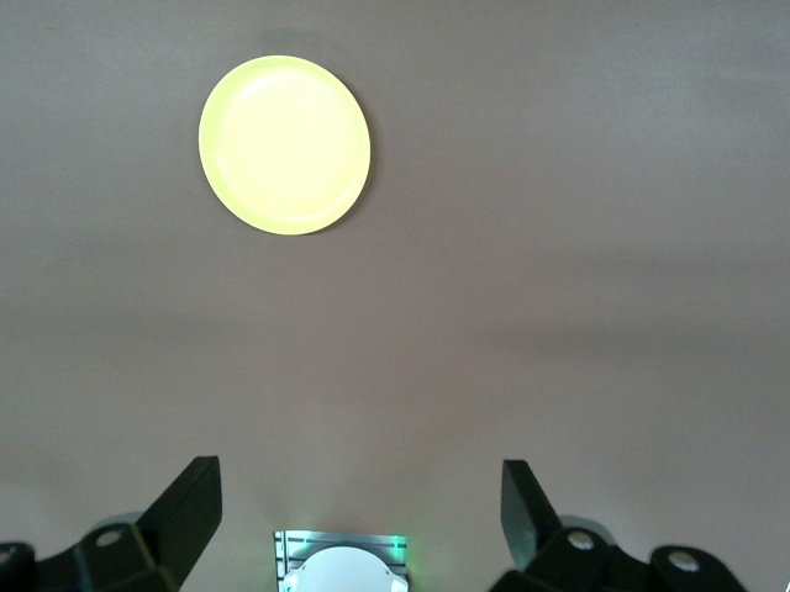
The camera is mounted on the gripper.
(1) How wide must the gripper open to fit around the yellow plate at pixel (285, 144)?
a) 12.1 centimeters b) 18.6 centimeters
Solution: b) 18.6 centimeters
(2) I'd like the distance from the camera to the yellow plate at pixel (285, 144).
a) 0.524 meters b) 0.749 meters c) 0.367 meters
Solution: a) 0.524 meters
